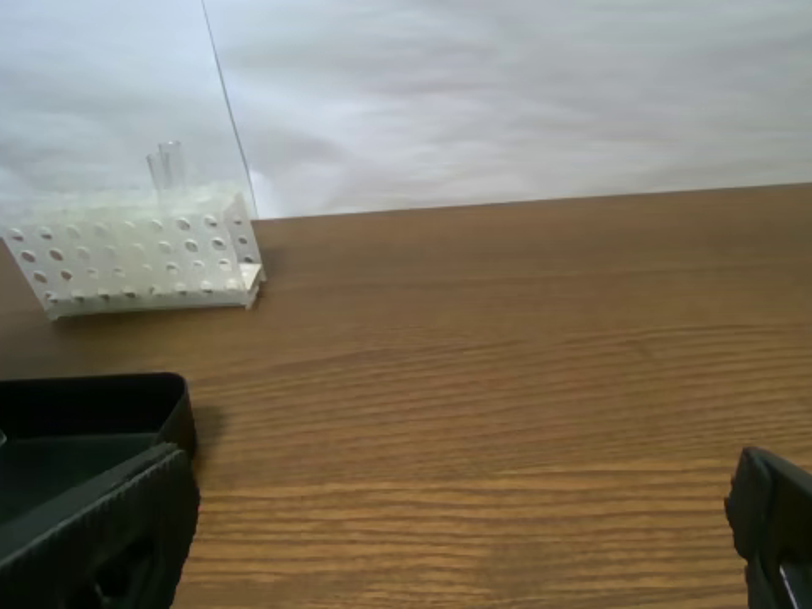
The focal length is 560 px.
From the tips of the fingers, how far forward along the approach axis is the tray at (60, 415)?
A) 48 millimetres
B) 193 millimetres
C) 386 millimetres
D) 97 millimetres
B
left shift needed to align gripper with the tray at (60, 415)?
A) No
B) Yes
B
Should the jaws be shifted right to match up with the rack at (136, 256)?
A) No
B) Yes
A
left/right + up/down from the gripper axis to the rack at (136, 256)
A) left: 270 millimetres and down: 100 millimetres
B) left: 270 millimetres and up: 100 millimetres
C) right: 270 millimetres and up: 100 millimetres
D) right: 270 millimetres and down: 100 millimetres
A
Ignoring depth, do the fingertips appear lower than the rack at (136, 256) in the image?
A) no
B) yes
B
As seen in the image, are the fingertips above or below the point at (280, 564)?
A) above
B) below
A
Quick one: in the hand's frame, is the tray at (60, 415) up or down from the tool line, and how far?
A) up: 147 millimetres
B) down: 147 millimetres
B
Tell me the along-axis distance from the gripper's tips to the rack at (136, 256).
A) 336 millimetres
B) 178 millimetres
A
